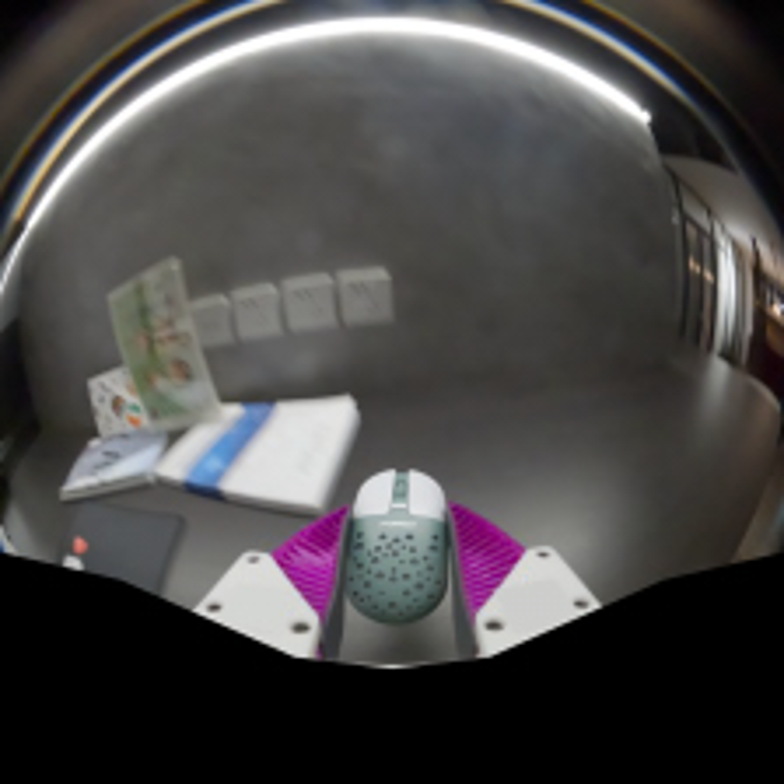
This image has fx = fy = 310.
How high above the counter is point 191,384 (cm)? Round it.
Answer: Its height is 10 cm.
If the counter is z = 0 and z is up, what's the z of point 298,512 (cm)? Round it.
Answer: It's 0 cm up.
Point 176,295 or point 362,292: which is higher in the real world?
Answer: Point 176,295 is higher.
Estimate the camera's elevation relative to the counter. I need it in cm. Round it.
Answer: The camera is at 27 cm.
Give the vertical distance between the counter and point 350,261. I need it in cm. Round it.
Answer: Its height is 26 cm.
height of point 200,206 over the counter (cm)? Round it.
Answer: Its height is 43 cm.
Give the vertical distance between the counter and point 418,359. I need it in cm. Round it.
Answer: It's 6 cm up.
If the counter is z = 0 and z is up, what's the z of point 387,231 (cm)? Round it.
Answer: Its height is 31 cm.
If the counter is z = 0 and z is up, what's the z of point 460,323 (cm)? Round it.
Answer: Its height is 13 cm.
